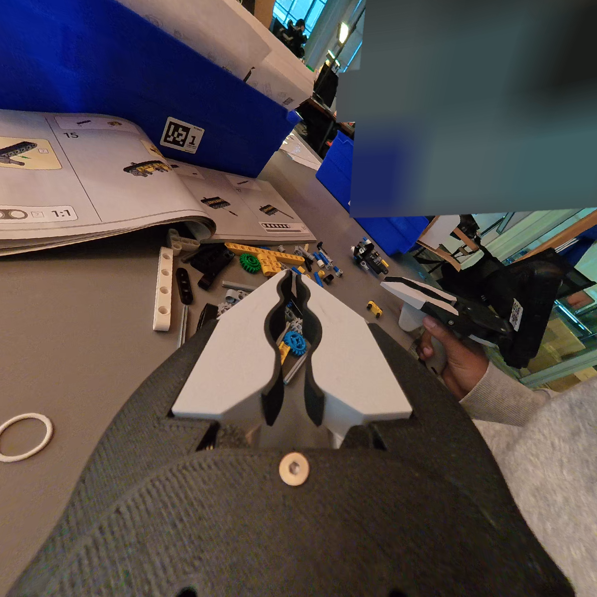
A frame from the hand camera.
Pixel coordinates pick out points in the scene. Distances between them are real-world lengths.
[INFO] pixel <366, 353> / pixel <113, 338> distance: 5.3 in
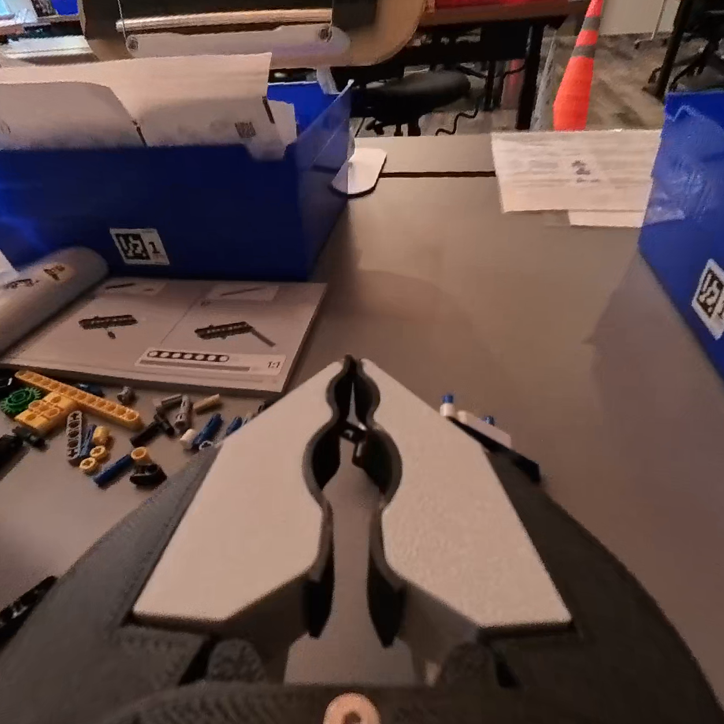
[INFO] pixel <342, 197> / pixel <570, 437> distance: 13.6 in
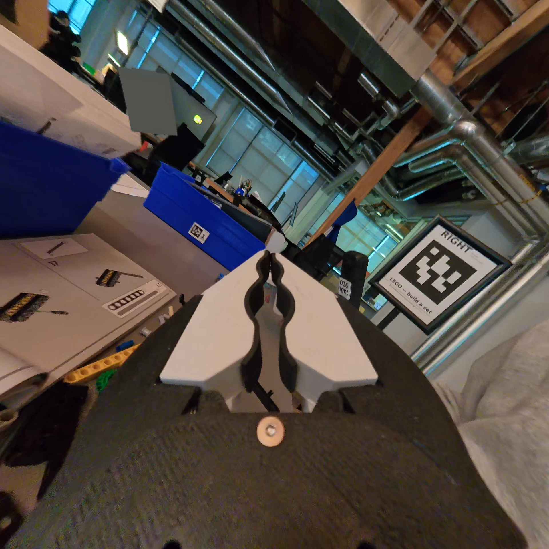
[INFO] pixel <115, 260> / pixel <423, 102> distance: 121.6 in
